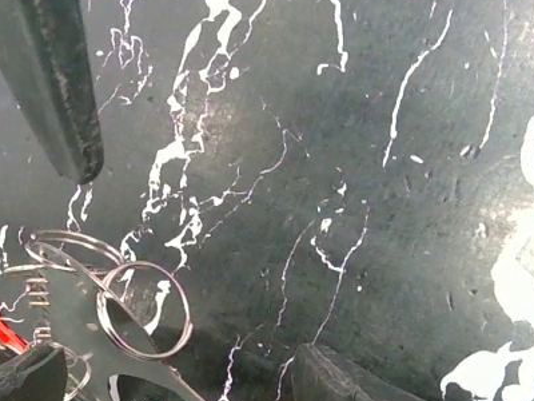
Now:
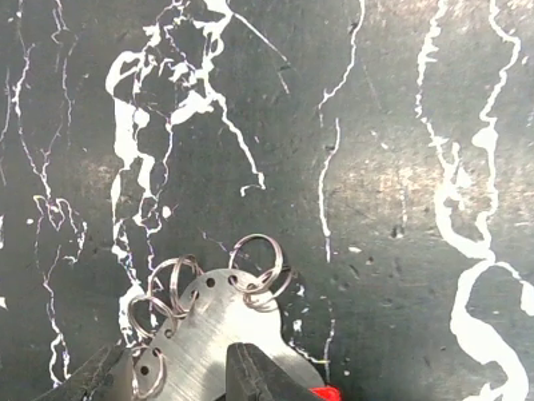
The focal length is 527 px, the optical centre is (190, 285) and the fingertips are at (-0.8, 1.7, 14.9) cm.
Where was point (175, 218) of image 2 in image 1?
[241, 81]
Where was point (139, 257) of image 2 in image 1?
[191, 114]
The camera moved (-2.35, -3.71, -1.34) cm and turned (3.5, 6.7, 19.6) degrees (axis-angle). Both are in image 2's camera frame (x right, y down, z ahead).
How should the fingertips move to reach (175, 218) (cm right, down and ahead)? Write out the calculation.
Same point in image 1: (241, 81)
Lens distortion: small
With the camera's turn undone = (241, 81) rotated by (-3.5, -6.7, -19.6) degrees = (115, 121)
Disparity in y = 121 - 218 = -97 px
Pixels from centre = 121 - 285 = -164 px
Depth = (focal length * move down - pixels from centre * move ahead) / disparity = (527 * (-3.71) - (-164) * (-1.34)) / (-97) = (-1955.17 - 219.76) / (-97) = -2174.93 / (-97) = 22.4 cm
Right of the camera = (x - centre x) * depth / focal length = (175 - 190) * 22.4 / 527 = -0.6 cm
Down from the camera = (y - centre y) * depth / focal length = (218 - 285) * 22.4 / 527 = -2.8 cm
From the fingertips = (right, down, depth) - fingertips = (-0.6, -2.8, 22.4) - (-0.8, 1.7, 14.9) = (0.2, -4.5, 7.5) cm
Would closing now pinch that exact spot? no
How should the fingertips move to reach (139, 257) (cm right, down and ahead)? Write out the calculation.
Same point in image 1: (191, 114)
Lens distortion: small
With the camera's turn undone = (191, 114) rotated by (-3.5, -6.7, -19.6) degrees = (79, 166)
Disparity in y = 166 - 257 = -91 px
Pixels from centre = 166 - 285 = -119 px
Depth = (focal length * move down - pixels from centre * move ahead) / disparity = (527 * (-3.71) - (-119) * (-1.34)) / (-91) = (-1955.17 - 159.46) / (-91) = -2114.63 / (-91) = 23.2 cm
Right of the camera = (x - centre x) * depth / focal length = (139 - 190) * 23.2 / 527 = -2.2 cm
Down from the camera = (y - centre y) * depth / focal length = (257 - 285) * 23.2 / 527 = -1.2 cm
From the fingertips = (right, down, depth) - fingertips = (-2.2, -1.2, 23.2) - (-0.8, 1.7, 14.9) = (-1.4, -2.9, 8.3) cm
Would closing now pinch that exact spot? no
